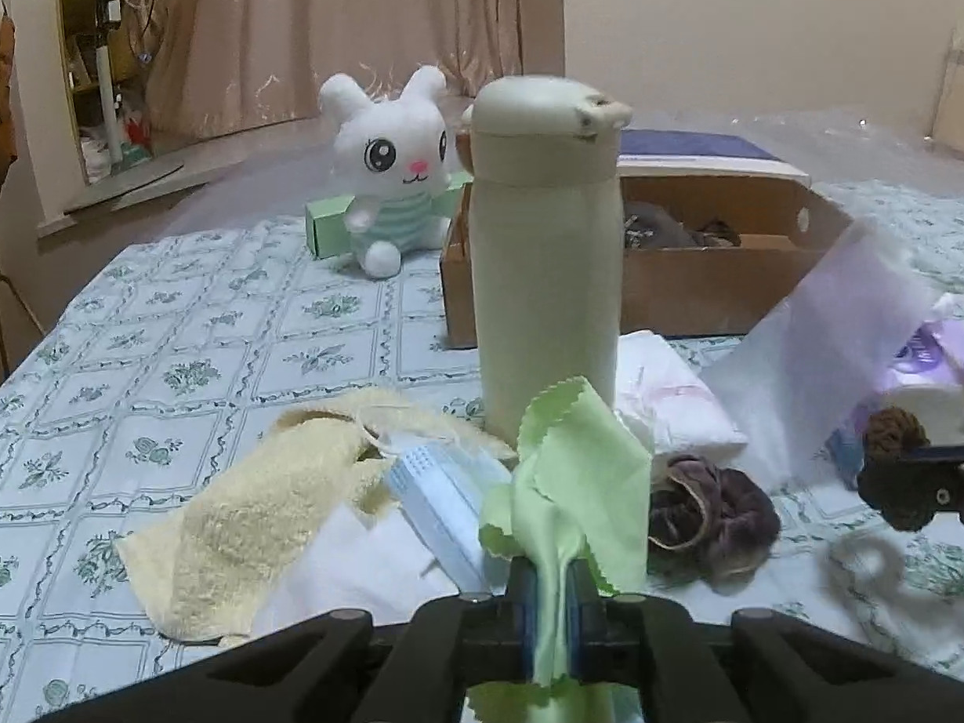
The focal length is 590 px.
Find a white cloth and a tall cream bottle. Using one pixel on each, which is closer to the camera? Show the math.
White cloth: at (377, 567), depth ≈ 16.8 cm
Tall cream bottle: at (547, 205), depth ≈ 21.3 cm
Depths: 16.8 < 21.3
Answer: white cloth
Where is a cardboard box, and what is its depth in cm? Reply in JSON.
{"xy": [712, 291], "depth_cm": 37.2}
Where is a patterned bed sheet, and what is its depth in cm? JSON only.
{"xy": [190, 343], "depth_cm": 40.5}
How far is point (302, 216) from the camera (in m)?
0.654
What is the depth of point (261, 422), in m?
0.326
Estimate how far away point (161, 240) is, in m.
0.628
